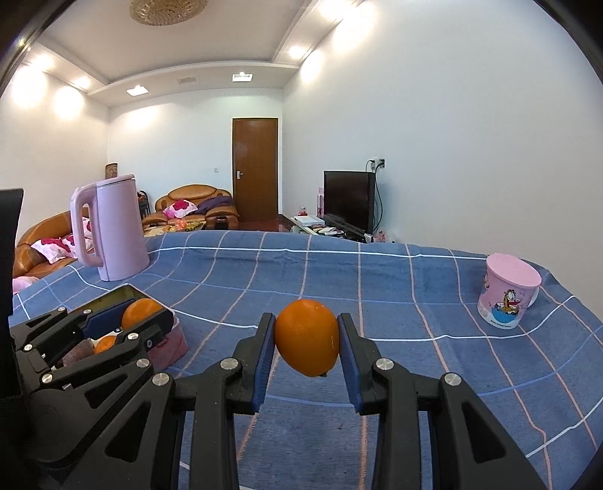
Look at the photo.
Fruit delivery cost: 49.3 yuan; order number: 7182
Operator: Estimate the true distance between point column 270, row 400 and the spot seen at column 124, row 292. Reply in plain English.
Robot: About 265 mm, straight-line.
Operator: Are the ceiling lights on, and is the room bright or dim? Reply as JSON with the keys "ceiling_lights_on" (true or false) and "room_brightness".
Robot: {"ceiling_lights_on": true, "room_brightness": "bright"}
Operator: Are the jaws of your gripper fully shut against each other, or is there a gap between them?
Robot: There's a gap between them
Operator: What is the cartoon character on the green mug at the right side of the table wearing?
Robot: The mug on the right side of the table is pink, not green, and its cartoon character seems to be wearing something blue.
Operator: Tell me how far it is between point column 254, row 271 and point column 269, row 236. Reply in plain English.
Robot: Around 78 mm.
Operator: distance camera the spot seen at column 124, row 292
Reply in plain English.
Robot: Maybe 265 mm.
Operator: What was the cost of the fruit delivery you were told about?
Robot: The fruit delivery cost 49.3 yuan.
